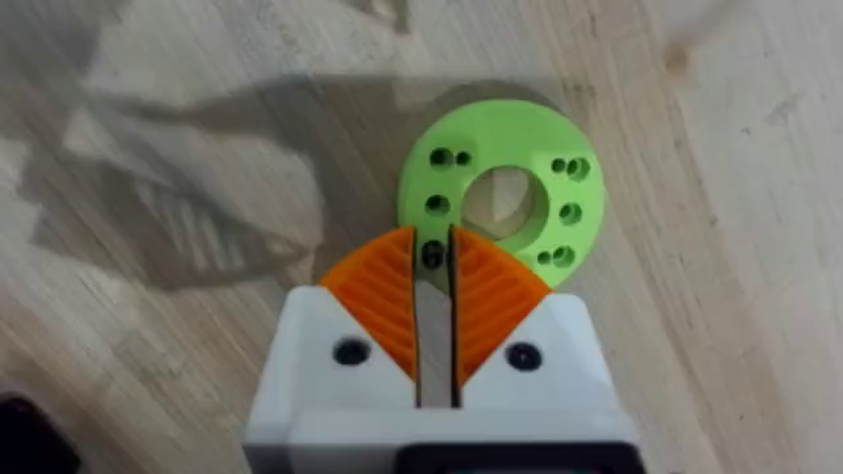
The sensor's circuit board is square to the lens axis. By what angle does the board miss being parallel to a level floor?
~18 deg
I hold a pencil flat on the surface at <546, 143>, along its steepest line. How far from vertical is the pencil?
~88 deg
